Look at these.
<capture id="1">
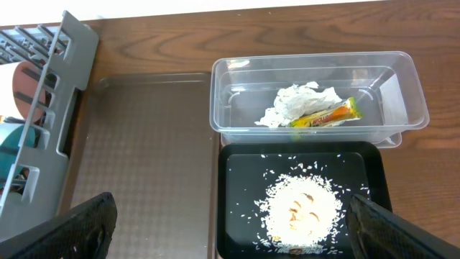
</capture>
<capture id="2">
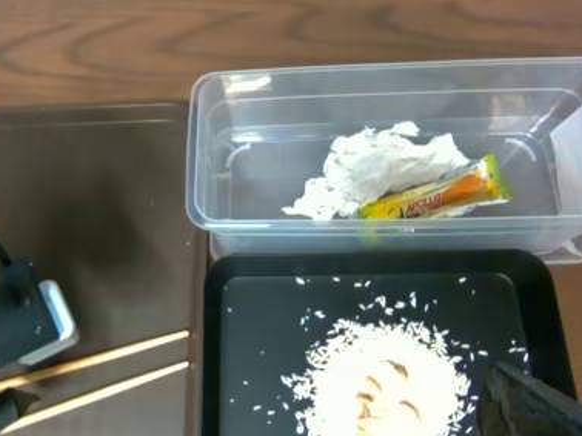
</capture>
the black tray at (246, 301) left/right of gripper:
right
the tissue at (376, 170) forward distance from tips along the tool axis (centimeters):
35
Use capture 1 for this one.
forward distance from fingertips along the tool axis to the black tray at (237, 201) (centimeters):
25
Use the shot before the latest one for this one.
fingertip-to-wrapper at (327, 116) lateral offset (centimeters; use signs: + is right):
18
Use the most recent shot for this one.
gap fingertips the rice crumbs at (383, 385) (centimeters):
34
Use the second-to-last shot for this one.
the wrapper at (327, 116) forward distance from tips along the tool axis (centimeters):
33
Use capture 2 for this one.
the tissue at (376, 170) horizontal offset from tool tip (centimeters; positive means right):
13
